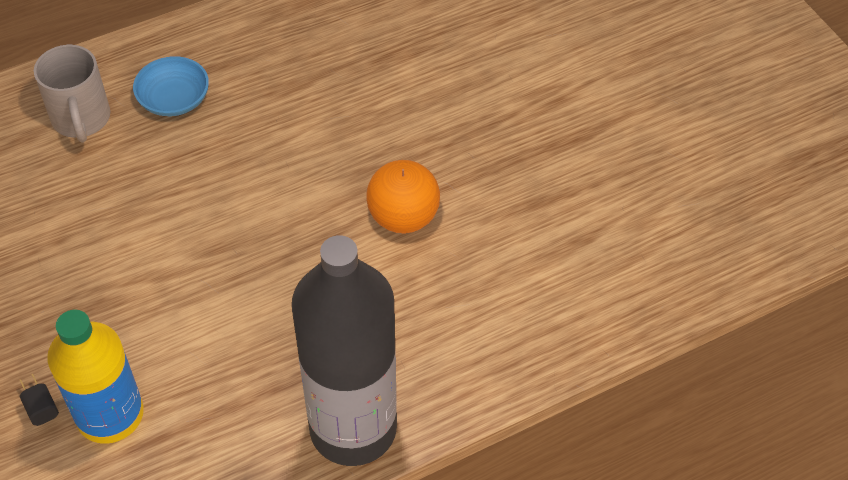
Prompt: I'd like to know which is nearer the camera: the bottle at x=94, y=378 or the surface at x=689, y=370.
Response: the bottle at x=94, y=378

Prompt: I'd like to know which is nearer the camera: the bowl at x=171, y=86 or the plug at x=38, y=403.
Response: the plug

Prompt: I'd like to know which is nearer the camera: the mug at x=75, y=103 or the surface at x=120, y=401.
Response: the surface at x=120, y=401

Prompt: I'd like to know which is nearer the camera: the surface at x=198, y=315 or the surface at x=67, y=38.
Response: the surface at x=198, y=315

